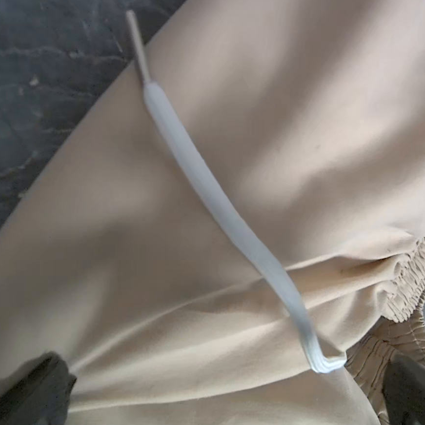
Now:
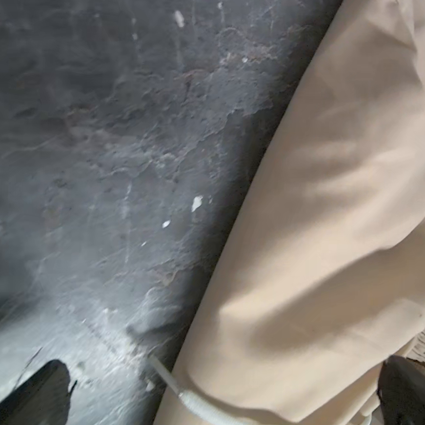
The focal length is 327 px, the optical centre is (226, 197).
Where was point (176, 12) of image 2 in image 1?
out of view
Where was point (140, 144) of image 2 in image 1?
out of view
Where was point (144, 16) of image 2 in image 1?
out of view
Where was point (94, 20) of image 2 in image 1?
out of view
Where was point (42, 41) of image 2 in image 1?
out of view
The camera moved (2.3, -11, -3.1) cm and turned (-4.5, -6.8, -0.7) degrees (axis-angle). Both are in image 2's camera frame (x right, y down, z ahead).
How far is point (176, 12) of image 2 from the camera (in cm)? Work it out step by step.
Match in image 1: out of view, so can't triangulate
Depth ≈ 12.3 cm
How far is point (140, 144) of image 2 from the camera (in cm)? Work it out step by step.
Match in image 1: out of view, so can't triangulate
Depth ≈ 12.3 cm
